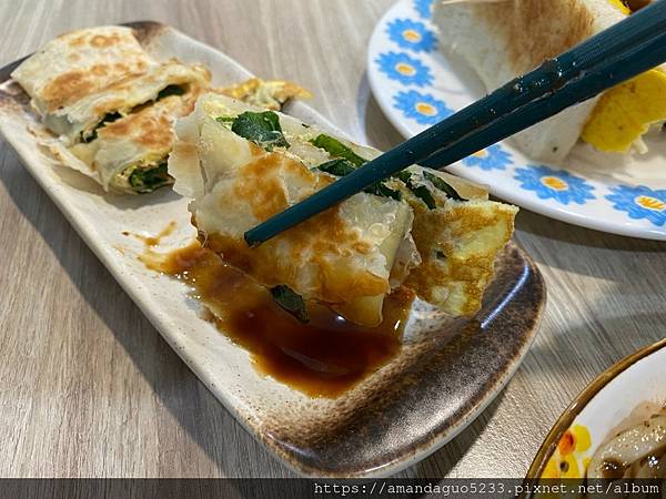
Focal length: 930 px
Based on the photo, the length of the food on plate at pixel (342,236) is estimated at 3.5 inches.
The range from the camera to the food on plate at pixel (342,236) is 9.1 inches.
